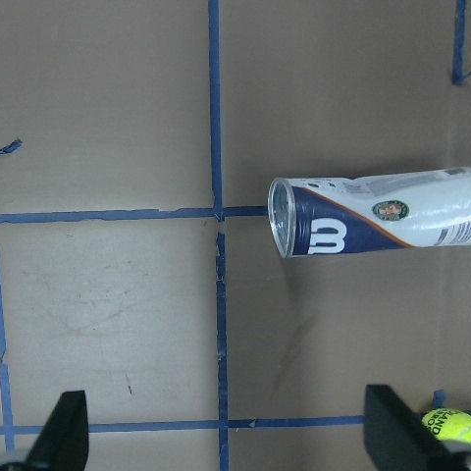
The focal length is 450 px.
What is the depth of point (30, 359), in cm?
49.6
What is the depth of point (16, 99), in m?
0.456
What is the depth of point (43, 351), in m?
0.495
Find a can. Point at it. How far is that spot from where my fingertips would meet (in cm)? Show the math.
Where the fingertips would meet: at (222, 400), depth ≈ 16.0 cm
Can: at (320, 216), depth ≈ 39.0 cm
Forward = object depth - fingertip depth = 39.0 - 16.0 = 23.0 cm
Right of the fingertips ≈ 10.1 cm
Down from the fingertips ≈ -7.4 cm
Distance = √(forward² + right² + down²) = √(23.0² + 10.1² + (-7.4)²) = 26.2 cm
